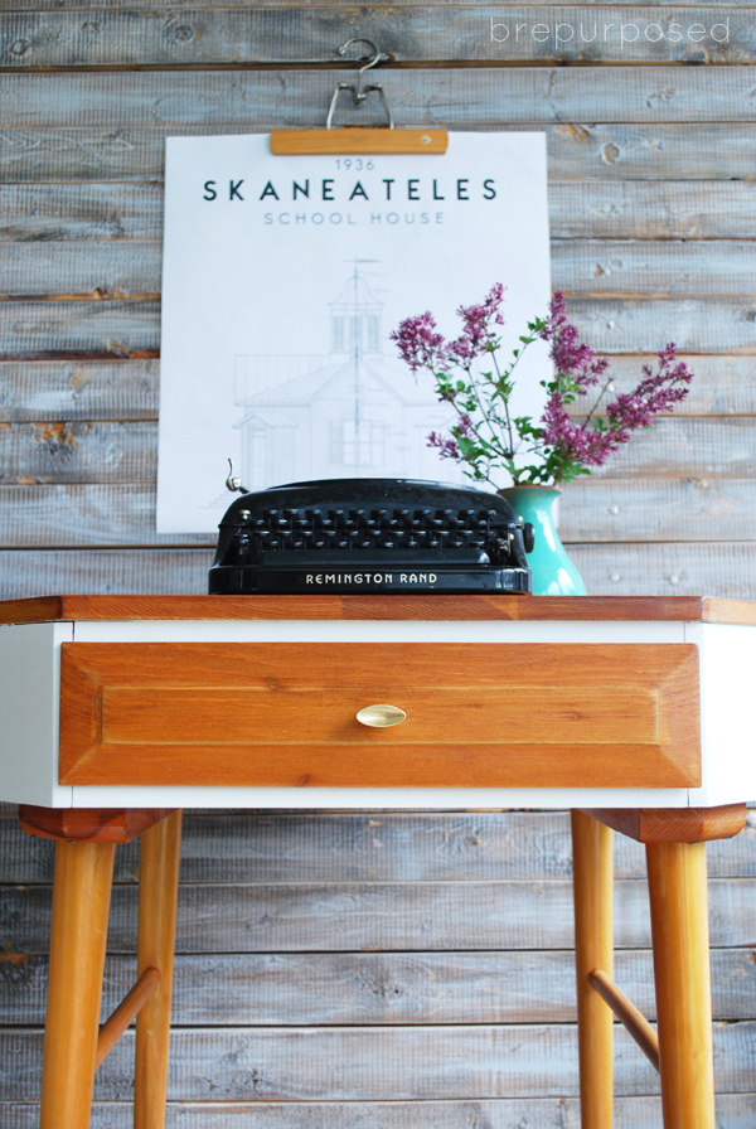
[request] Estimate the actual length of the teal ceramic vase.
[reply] 10.9 centimeters
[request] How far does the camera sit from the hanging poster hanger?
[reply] 141.5 centimeters
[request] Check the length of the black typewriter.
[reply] 26.2 centimeters
